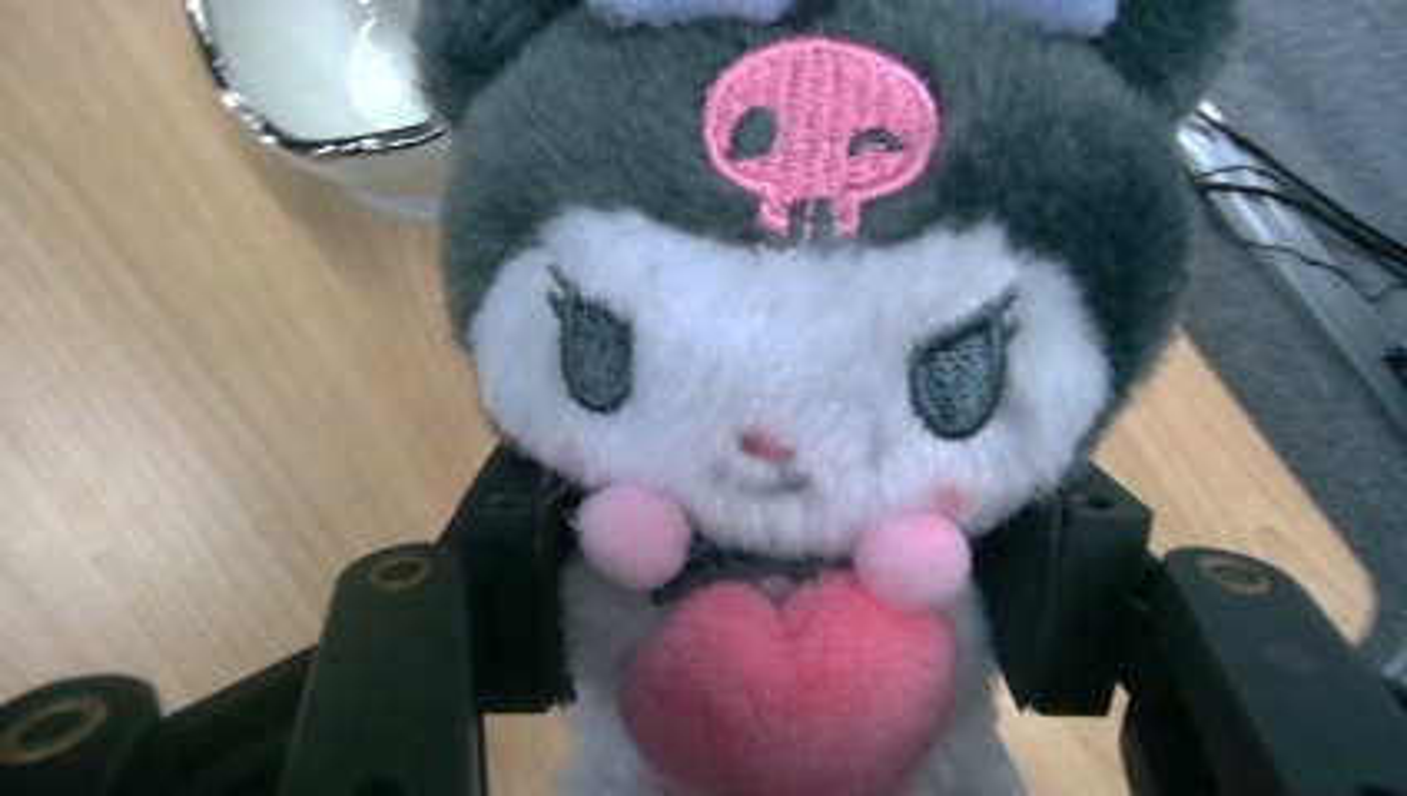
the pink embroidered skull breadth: 0.016m.
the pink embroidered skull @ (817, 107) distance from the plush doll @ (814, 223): 0.010m.
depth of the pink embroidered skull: 0.062m.
